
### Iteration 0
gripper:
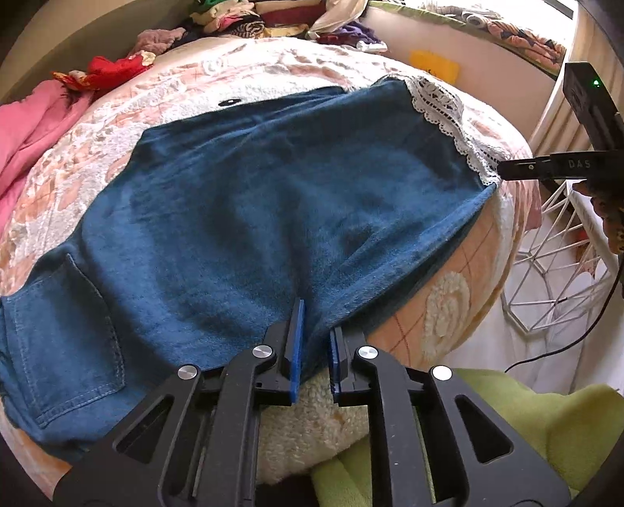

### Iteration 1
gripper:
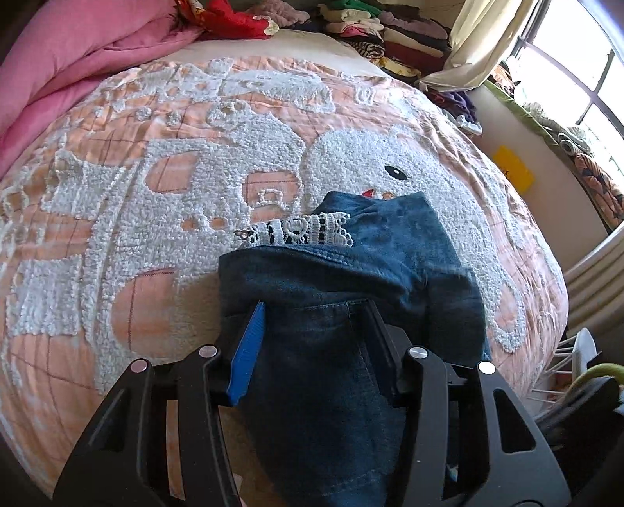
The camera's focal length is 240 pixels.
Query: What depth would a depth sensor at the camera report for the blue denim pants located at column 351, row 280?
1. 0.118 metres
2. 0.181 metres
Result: 1. 0.118 metres
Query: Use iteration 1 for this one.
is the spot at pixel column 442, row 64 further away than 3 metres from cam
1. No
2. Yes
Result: 1. No
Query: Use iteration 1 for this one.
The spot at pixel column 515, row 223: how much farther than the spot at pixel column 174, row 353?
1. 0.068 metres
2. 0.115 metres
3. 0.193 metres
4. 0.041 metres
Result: 3. 0.193 metres
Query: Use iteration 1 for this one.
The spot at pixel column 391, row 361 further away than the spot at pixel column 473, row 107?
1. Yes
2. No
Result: 2. No
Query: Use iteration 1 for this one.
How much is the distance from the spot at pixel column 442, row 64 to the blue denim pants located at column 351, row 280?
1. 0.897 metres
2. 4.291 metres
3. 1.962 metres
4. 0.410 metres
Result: 3. 1.962 metres
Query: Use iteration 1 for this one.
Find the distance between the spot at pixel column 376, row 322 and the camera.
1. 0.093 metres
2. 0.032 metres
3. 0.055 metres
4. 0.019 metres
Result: 1. 0.093 metres
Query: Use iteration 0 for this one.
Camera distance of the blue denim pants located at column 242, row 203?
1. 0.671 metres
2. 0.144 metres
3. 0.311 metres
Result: 2. 0.144 metres
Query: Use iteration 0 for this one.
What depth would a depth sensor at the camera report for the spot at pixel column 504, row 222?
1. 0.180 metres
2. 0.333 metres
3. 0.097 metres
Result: 1. 0.180 metres
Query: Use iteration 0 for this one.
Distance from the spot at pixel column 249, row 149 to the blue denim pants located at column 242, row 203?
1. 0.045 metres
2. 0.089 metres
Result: 1. 0.045 metres
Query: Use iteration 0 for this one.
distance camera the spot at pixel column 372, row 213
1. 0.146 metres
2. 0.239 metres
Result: 1. 0.146 metres
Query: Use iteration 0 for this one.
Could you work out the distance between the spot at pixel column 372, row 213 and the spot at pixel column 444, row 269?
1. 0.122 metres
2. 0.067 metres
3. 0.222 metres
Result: 2. 0.067 metres
